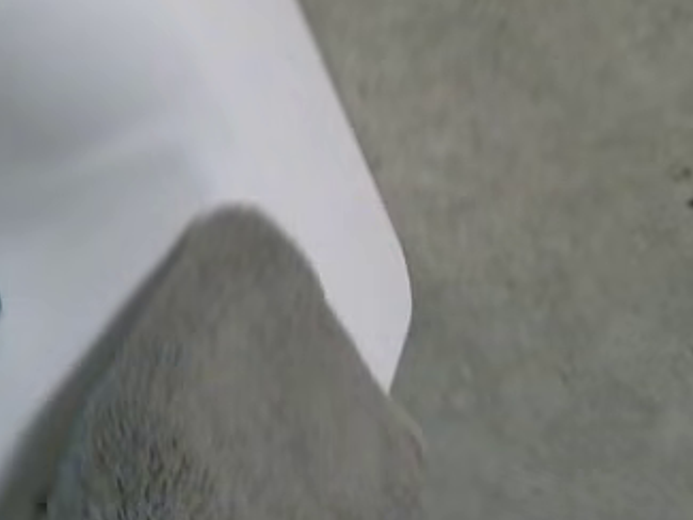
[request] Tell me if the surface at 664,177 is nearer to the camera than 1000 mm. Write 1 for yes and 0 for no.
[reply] 1
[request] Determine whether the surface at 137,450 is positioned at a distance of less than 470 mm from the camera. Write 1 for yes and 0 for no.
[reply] 1
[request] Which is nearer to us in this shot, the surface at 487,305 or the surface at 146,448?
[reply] the surface at 146,448
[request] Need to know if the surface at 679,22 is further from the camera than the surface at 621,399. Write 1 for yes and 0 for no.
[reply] 0
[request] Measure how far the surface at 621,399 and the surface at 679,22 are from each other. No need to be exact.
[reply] 292 mm
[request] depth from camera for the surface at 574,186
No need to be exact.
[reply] 576 mm
